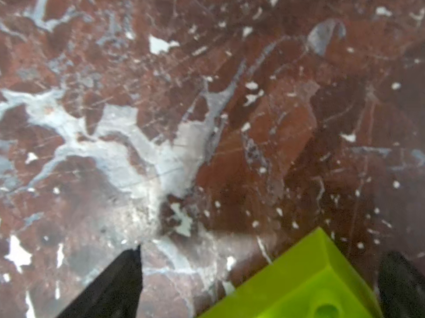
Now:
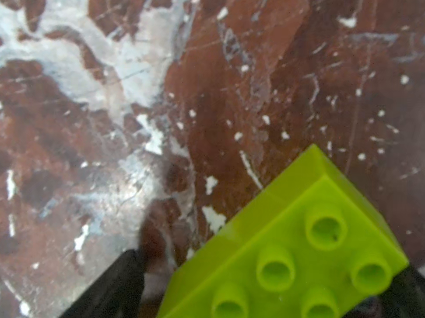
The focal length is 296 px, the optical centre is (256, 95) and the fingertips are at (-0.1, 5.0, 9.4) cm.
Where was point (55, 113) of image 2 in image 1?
[103, 199]
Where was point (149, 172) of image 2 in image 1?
[178, 250]
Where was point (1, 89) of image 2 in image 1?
[60, 178]
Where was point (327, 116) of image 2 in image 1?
[331, 211]
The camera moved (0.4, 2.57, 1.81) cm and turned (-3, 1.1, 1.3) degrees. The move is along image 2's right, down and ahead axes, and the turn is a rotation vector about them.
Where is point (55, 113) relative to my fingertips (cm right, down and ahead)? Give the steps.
In image 1: (103, 199)
Lens distortion: small
Without the rotation = (103, 199) rotated by (3, -1.1, -1.3) degrees = (101, 186)
Shift in y = 186 − 113 = 73 px
Pixels from centre = 186 − 95 = 91 px
Depth = (focal length × move down − pixels from centre × move ahead) ÷ shift = (296 × 2.57 − 91 × 1.81) ÷ 73 = (760.72 − 164.71) ÷ 73 = 596.01 ÷ 73 = 8.2 cm
Right of the camera = (x − centre x) × depth ÷ focal length = (55 − 256) × 8.2 ÷ 296 = -5.6 cm
Down from the camera = (y − centre y) × depth ÷ focal length = (113 − 95) × 8.2 ÷ 296 = 0.5 cm
Offset = (right, down, depth) − fingertips = (-5.6, 0.5, 8.2) − (-0.1, 5.0, 9.4) = (-5.5, -4.5, -1.2) cm
If I closed now, would that point be between the fingertips? no
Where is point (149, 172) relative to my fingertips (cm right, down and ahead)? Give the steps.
In image 1: (178, 250)
Lens distortion: small, but non-square pixels can throw off triangulation
Estimated depth ≈ 9.2 cm
Right of the camera ≈ -3.3 cm
Down from the camera ≈ 2.2 cm
Offset = (right, down, depth) − fingertips = (-3.3, 2.2, 9.2) − (-0.1, 5.0, 9.4) = (-3.2, -2.8, -0.2) cm
If I closed now, would that point be between the fingertips? no
